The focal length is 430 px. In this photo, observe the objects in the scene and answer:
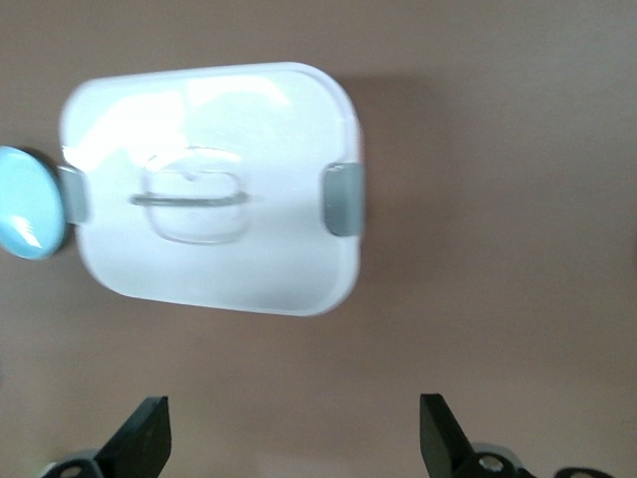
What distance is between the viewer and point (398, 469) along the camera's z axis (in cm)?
60.9

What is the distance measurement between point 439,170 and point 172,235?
0.312m

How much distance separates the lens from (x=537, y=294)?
49.5 cm

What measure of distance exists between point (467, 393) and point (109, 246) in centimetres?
48.0

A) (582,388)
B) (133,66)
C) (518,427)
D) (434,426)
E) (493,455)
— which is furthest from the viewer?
(133,66)

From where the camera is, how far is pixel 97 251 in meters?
0.497

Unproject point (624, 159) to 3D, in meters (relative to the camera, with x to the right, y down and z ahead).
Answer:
(0.319, -0.083, 0.438)

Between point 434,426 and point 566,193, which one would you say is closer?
point 434,426

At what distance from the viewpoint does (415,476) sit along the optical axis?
1.981ft

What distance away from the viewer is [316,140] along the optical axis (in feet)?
1.261

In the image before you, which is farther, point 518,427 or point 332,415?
point 332,415

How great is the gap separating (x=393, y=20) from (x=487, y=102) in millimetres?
141

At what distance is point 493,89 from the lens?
0.463 meters

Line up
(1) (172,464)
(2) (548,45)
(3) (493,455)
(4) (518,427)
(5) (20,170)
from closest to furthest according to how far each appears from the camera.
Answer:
(3) (493,455) < (2) (548,45) < (4) (518,427) < (5) (20,170) < (1) (172,464)

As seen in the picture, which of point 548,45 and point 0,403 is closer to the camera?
point 548,45

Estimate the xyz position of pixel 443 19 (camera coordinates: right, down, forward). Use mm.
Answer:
(136, -239, 463)

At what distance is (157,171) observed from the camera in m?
0.447

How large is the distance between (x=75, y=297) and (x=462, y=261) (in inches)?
25.51

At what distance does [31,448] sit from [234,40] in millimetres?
929

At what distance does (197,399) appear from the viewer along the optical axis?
0.706 m

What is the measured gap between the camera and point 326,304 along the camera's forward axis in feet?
1.394

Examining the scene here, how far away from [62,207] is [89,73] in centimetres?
21.5

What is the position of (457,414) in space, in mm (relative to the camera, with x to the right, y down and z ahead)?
(186, 235, 560)
